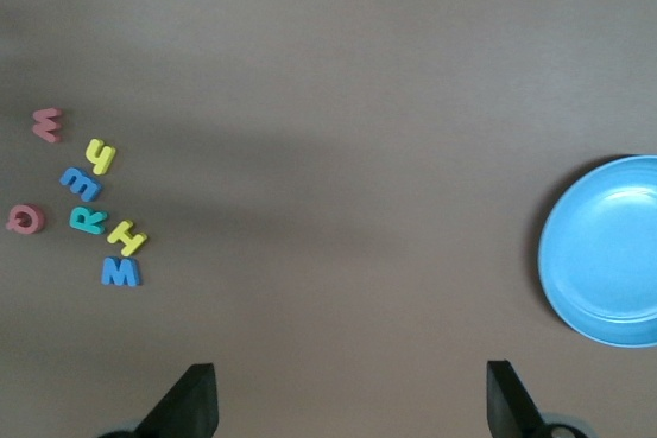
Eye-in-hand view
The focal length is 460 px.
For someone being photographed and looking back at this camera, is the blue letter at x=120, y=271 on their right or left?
Right
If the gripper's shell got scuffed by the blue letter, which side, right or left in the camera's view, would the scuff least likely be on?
Right
